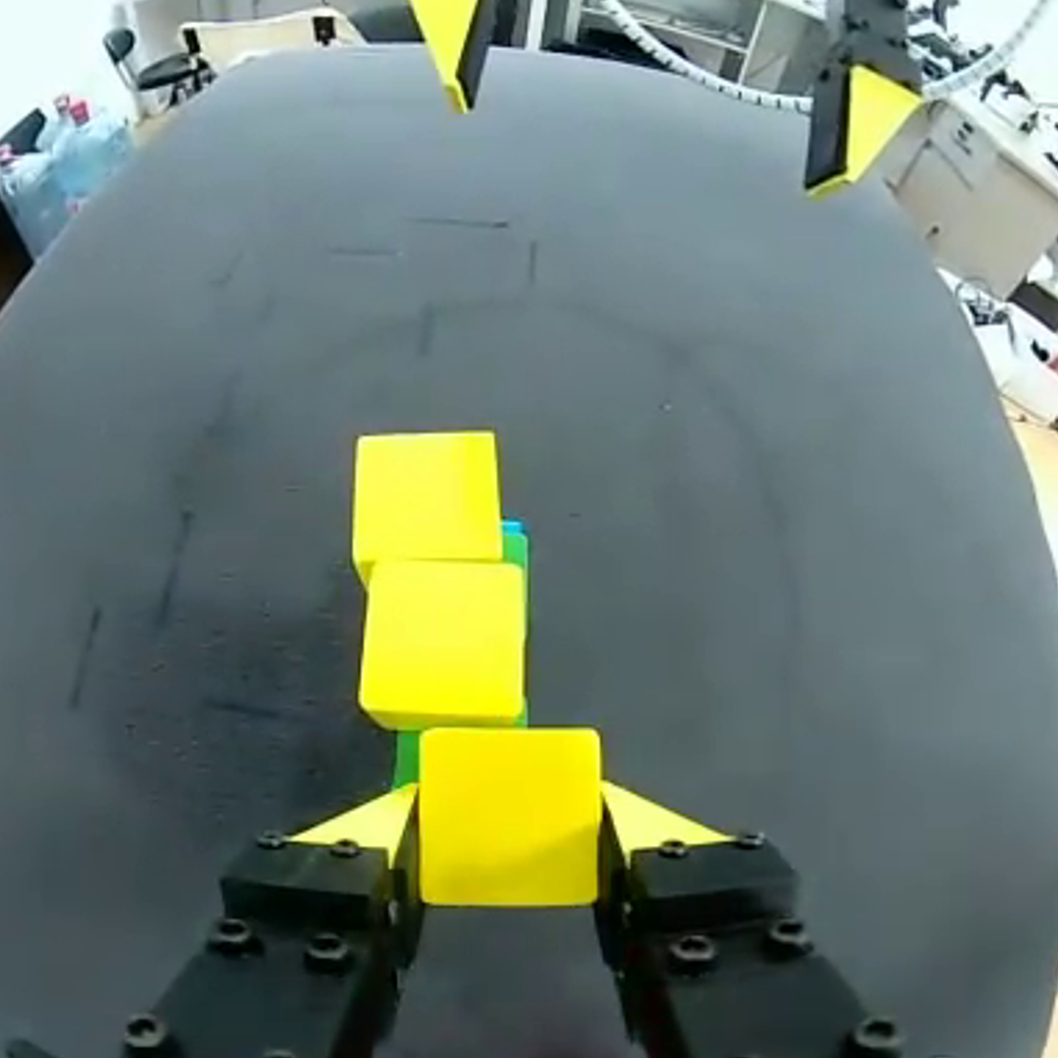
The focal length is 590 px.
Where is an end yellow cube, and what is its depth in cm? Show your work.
Position in the image: (429, 487)
Edge pixels: (353, 510), (497, 500)
Size in pixels = √((497 - 353)² + (510 - 500)²) = 144 px
Actual size ≈ 3.1 cm
Depth = focal length × actual size / size in pixels = 590 × 3.1 / 144 = 12.7 cm
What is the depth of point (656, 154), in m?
0.344
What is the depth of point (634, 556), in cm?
21.8
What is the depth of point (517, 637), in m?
0.112
